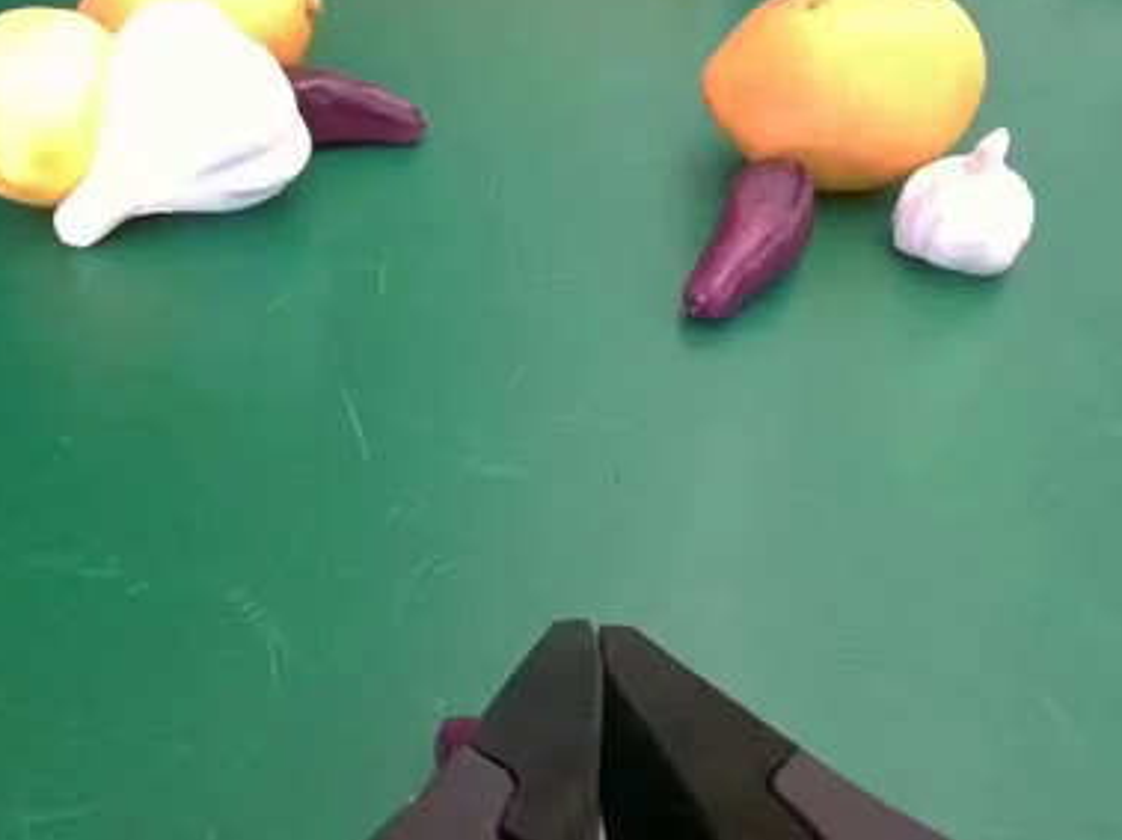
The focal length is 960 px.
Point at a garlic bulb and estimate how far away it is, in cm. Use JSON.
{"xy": [963, 215], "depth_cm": 25.1}
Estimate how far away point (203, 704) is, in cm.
17.6
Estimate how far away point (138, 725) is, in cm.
17.3
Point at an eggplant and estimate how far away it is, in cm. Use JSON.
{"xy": [764, 224], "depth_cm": 25.1}
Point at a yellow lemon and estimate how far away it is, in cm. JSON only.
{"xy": [34, 60], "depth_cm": 25.8}
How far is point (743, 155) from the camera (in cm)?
29.0
